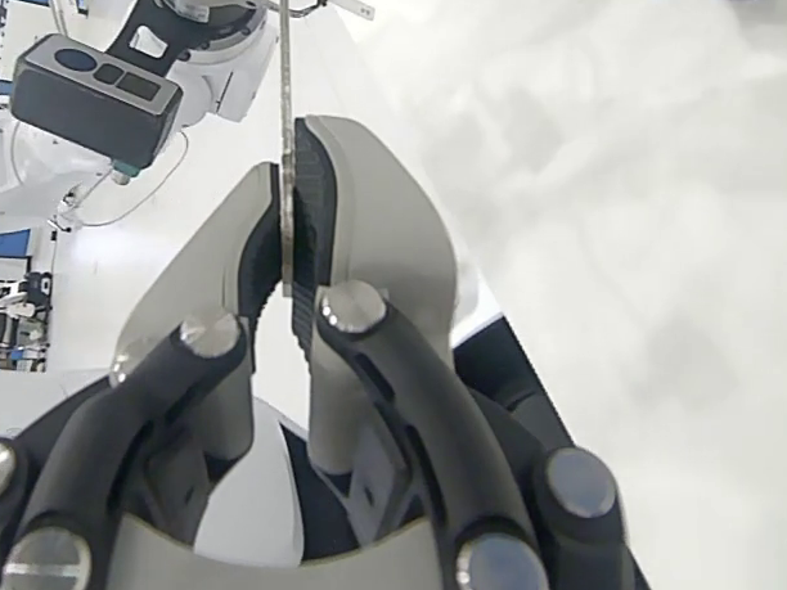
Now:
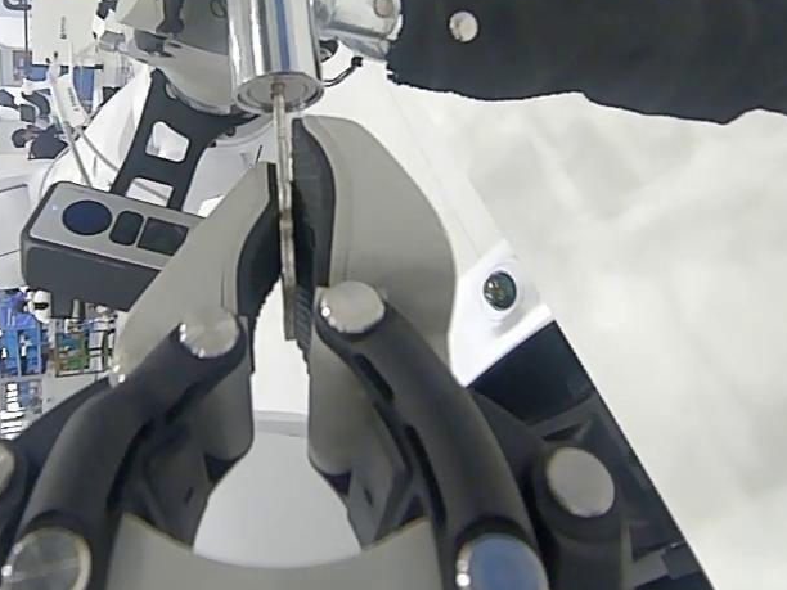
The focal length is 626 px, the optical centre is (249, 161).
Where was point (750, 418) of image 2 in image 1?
[652, 323]
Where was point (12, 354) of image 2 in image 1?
out of view
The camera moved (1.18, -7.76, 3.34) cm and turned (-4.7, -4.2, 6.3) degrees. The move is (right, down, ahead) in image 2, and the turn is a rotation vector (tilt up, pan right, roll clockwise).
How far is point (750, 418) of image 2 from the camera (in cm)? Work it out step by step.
Same point in image 1: (652, 323)
Lens distortion: too large to triangulate
Estimated depth ≈ 25.6 cm
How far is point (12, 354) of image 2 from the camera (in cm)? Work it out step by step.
Same point in image 1: out of view, so can't triangulate
Estimated depth ≈ 421.2 cm
